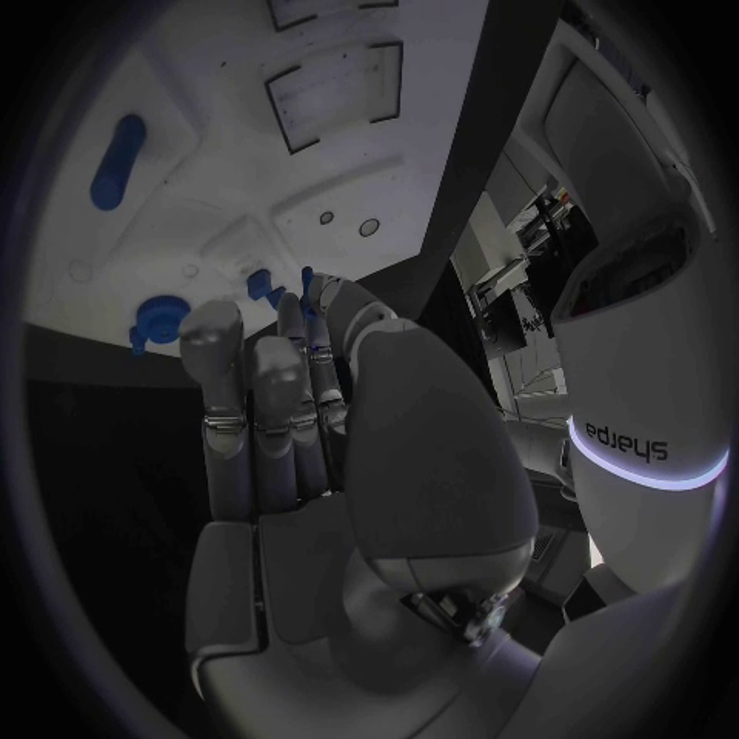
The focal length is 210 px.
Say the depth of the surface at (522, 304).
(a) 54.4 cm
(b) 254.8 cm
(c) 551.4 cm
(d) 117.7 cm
b
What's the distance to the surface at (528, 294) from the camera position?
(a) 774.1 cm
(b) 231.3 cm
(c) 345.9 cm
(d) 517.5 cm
b
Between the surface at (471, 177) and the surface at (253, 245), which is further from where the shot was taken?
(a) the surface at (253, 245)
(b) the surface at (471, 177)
b
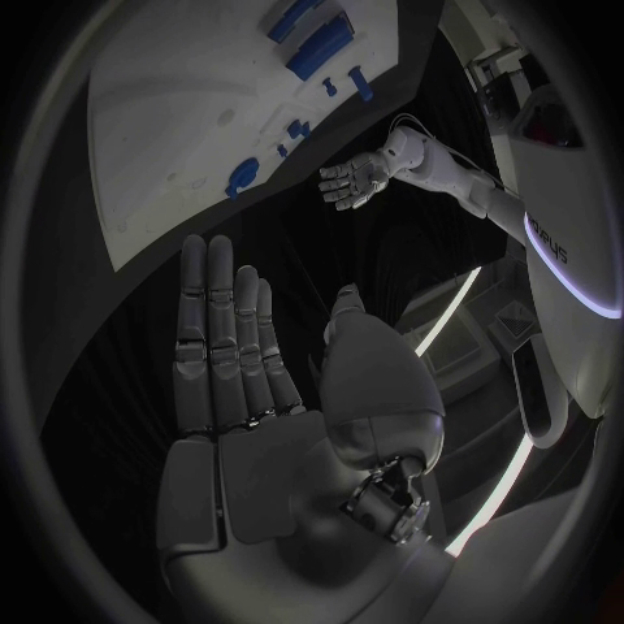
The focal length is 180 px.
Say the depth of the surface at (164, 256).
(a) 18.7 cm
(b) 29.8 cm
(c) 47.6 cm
b
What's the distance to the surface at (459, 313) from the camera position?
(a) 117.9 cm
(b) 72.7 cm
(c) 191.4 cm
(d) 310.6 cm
c
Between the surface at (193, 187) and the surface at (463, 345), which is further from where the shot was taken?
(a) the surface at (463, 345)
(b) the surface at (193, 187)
a
